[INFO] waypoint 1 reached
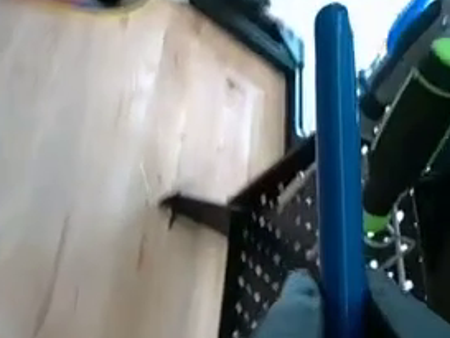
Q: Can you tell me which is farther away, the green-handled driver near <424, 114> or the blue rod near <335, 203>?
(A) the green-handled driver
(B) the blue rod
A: A
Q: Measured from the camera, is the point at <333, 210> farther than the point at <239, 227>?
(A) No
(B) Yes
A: A
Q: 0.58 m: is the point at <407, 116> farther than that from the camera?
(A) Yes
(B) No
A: B
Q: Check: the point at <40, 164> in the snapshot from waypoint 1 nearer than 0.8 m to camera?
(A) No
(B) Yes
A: B
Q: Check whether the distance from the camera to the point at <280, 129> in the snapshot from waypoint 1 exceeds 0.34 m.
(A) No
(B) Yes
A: B
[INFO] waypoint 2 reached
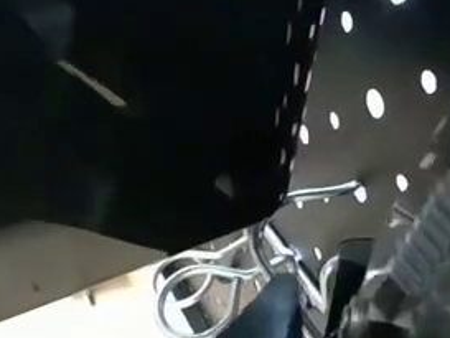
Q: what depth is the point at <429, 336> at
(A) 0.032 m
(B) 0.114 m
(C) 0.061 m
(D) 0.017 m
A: C
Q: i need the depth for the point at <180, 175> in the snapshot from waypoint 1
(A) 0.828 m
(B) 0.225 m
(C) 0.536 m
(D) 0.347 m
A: C
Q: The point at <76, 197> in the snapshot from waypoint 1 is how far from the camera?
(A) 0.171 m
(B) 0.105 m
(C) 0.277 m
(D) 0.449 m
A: D
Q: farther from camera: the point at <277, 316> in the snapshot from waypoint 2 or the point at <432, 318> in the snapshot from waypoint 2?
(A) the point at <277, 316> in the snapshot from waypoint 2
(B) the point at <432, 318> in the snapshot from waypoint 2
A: A
